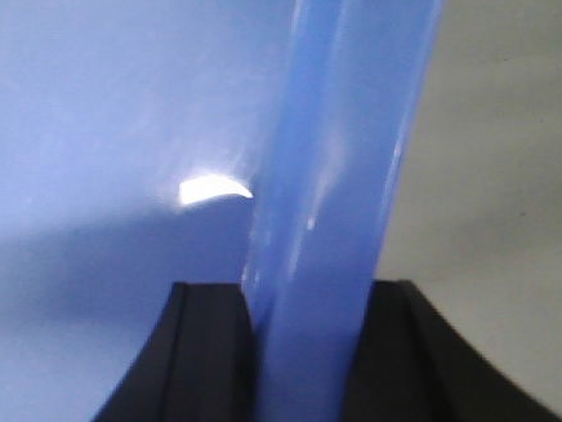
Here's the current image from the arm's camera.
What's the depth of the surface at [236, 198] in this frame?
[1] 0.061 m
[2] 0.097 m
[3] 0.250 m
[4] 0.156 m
4
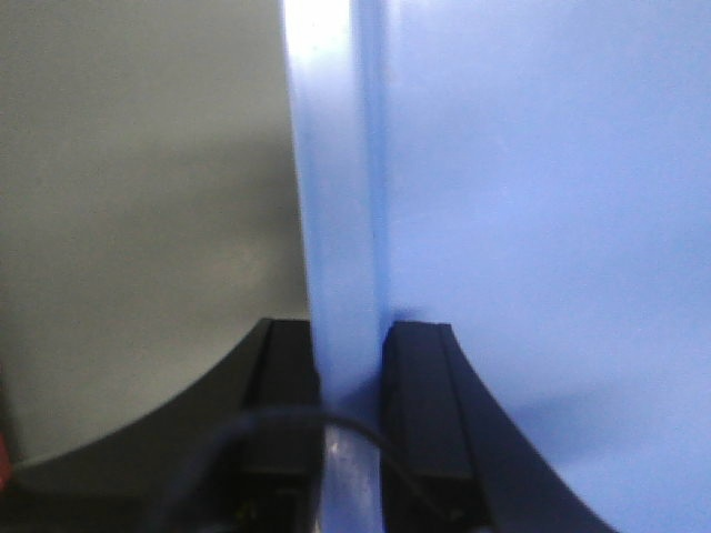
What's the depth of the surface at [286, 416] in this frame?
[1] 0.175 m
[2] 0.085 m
2
